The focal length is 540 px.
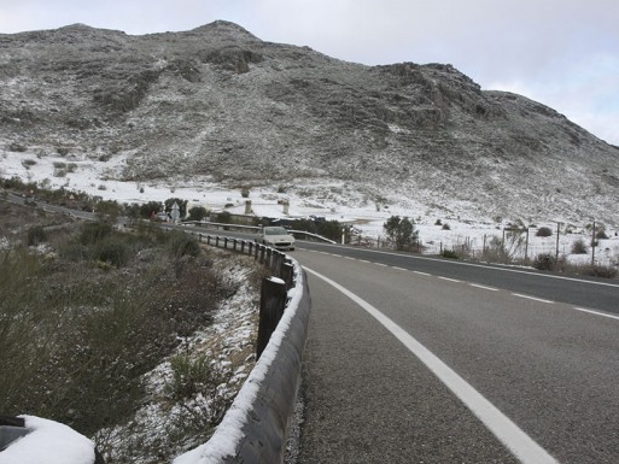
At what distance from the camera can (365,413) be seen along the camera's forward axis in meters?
3.98

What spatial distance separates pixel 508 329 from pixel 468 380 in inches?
106

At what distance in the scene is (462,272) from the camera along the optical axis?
1530cm

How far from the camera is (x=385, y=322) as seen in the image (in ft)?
25.4

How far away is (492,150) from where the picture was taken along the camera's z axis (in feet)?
266

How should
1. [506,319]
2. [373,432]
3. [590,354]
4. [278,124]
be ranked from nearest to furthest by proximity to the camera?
[373,432] → [590,354] → [506,319] → [278,124]

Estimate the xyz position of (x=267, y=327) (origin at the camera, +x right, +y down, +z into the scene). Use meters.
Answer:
(-0.41, 0.91, 5.14)

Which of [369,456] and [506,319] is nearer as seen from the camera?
[369,456]

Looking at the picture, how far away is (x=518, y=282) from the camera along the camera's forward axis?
42.7ft

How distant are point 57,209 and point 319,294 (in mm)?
33943

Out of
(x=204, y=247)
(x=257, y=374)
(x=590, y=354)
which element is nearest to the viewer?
(x=257, y=374)

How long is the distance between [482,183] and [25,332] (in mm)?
69077

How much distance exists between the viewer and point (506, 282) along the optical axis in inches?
512

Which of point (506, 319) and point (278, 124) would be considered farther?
point (278, 124)

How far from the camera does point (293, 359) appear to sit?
3.74m

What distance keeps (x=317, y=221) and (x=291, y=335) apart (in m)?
35.3

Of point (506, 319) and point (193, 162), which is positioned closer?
point (506, 319)

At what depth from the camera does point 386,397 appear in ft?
14.3

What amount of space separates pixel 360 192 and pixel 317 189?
4.89 metres

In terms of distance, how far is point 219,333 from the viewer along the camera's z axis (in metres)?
9.41

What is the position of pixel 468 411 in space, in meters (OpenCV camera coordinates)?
(1.15, 1.30, 3.97)

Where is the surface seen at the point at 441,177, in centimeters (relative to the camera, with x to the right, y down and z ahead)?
(1650, -684, 6903)

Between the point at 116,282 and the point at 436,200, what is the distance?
56241mm
